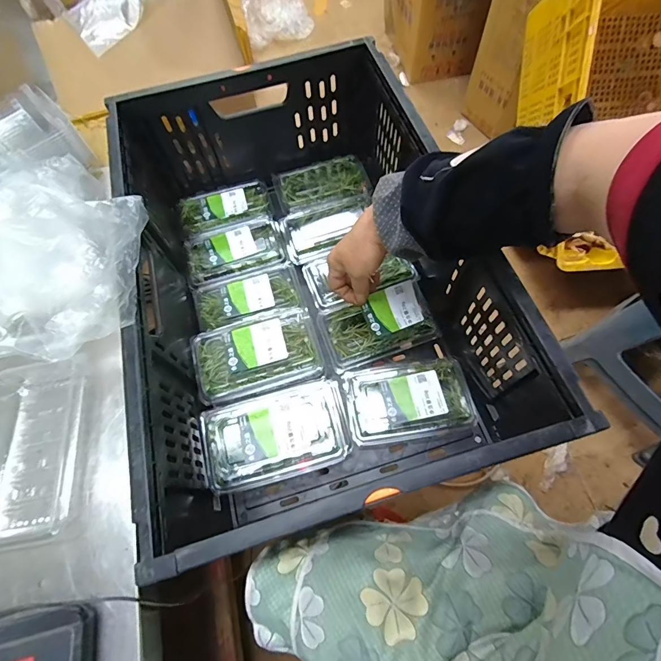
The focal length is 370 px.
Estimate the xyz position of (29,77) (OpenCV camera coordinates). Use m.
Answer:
(-0.618, -0.519, 0.754)

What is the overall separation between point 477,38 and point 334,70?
2.795 ft

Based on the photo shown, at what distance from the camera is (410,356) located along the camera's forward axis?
571 millimetres

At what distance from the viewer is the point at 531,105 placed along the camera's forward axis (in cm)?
85.7

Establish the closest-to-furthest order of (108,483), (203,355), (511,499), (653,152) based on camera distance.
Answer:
(653,152)
(108,483)
(511,499)
(203,355)

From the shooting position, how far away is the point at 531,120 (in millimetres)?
855

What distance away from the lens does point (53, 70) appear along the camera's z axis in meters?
0.759

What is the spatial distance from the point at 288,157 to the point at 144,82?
43.5 cm

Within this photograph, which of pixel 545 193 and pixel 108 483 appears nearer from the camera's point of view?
pixel 545 193

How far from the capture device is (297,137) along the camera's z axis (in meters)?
0.635

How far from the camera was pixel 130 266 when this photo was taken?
345mm

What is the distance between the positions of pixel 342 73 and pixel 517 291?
17.73 inches

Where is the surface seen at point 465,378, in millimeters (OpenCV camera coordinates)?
(192, 69, 525)

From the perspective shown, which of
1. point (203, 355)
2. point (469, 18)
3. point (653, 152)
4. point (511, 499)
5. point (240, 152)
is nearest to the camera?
point (653, 152)

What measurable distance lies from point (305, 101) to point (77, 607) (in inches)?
26.83

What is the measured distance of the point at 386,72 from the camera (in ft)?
1.636

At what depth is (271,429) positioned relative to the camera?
0.444 meters

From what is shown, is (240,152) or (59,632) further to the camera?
(240,152)

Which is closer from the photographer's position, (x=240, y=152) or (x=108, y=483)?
(x=108, y=483)

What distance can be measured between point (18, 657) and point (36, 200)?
0.381 metres

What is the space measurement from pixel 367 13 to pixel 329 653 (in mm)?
1996

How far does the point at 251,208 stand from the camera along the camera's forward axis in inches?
25.34

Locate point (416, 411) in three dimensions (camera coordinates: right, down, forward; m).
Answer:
(0.114, 0.107, 0.486)
